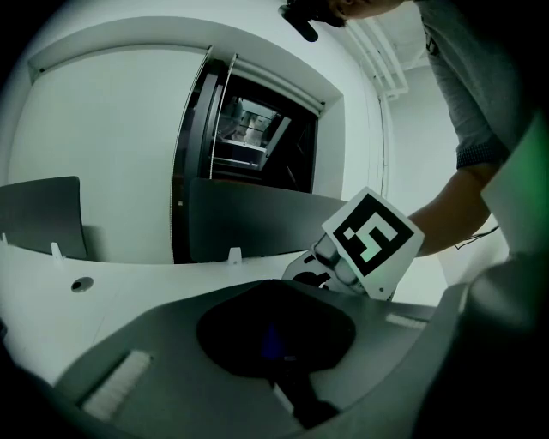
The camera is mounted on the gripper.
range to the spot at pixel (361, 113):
0.799 meters
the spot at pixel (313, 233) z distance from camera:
0.560 meters
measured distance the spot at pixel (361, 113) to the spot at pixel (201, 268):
1.503 meters
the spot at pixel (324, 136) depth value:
0.808 meters
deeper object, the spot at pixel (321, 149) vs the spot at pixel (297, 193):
the spot at pixel (321, 149)
